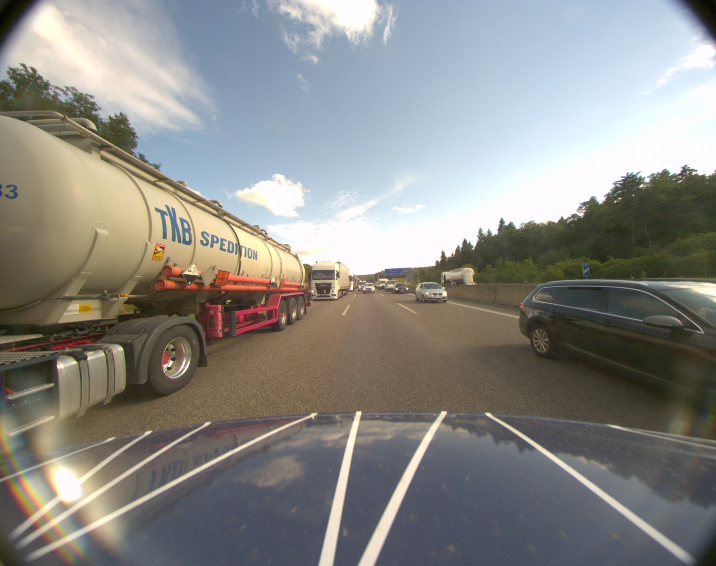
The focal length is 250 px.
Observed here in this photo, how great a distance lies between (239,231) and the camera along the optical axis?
23.9 feet

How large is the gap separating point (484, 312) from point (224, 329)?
1165cm

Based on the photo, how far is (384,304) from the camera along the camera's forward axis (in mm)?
18774

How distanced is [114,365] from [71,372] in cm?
39

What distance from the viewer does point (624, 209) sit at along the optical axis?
198 feet

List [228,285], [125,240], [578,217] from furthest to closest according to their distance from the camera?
[578,217] > [228,285] > [125,240]

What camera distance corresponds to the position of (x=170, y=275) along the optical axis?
12.8 ft

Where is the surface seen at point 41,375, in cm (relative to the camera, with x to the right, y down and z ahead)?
(-288, 81, 228)

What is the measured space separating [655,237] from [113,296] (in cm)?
9771

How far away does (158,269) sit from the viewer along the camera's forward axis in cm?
377

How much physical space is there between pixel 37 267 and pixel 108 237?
2.20 feet

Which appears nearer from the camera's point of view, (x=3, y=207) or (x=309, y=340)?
(x=3, y=207)

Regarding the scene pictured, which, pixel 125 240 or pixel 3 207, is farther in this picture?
pixel 125 240

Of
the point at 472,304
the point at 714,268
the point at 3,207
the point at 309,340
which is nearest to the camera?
the point at 3,207

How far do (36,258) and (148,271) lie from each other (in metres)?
1.17

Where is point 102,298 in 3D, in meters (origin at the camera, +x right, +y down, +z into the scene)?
(-3.30, 0.16, 3.23)

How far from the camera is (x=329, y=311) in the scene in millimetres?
15554

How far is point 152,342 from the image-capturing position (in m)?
3.35

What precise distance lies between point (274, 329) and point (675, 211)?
88.7 metres

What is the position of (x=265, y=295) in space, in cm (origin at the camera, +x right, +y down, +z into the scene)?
(-279, 28, 743)

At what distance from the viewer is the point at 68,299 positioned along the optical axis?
2.80m

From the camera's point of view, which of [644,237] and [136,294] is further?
[644,237]

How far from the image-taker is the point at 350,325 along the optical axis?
996cm
